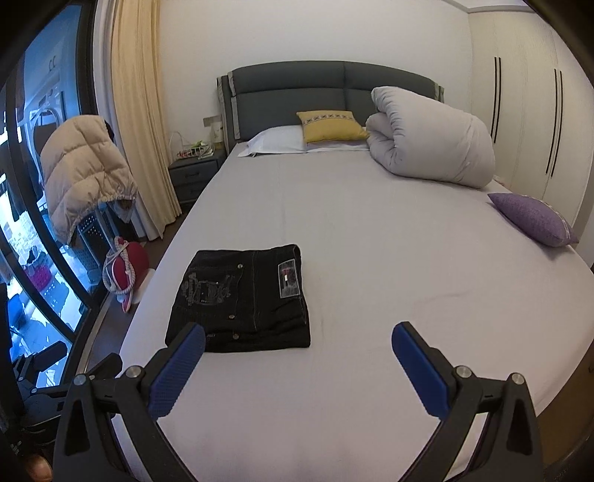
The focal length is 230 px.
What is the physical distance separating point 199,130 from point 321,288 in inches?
79.78

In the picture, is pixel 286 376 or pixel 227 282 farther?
pixel 227 282

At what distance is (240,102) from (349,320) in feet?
6.28

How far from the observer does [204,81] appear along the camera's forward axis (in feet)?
4.74

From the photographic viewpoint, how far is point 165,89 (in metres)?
1.39

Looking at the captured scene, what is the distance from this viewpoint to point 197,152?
5.429ft

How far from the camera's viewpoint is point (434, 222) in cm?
65.4

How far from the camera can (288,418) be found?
25.6cm

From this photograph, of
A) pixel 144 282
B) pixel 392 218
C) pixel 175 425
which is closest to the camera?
pixel 175 425

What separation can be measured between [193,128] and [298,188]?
1591 mm

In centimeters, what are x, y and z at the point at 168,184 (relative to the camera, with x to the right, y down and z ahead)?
(-107.4, -60.7, 158.4)

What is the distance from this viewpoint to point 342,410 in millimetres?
262

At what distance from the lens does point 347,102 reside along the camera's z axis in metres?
1.66

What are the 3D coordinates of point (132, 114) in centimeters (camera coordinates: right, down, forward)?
(-116.4, -100.1, 103.1)

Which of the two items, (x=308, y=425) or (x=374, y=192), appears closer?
(x=308, y=425)

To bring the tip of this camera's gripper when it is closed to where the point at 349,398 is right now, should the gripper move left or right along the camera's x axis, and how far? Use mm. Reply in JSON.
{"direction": "right", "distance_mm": 71}

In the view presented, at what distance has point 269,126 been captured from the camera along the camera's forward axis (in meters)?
1.67

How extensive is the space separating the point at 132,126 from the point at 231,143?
875 millimetres

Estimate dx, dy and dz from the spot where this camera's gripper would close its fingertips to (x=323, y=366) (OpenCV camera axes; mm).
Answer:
(37, 130, 193)

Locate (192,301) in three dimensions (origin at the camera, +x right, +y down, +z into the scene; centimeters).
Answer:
(-19.1, 7.9, 37.2)

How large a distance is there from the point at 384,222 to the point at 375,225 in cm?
4.1

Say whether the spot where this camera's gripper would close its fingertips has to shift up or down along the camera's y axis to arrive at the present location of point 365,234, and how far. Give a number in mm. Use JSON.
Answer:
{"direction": "up", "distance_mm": 102}

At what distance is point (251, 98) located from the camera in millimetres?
1532

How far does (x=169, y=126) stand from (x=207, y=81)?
1.830 ft

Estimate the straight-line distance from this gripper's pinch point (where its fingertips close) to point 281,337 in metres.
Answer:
0.24

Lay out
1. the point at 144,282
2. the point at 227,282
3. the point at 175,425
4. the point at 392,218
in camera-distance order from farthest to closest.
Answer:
the point at 144,282
the point at 392,218
the point at 227,282
the point at 175,425

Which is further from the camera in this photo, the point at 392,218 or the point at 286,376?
the point at 392,218
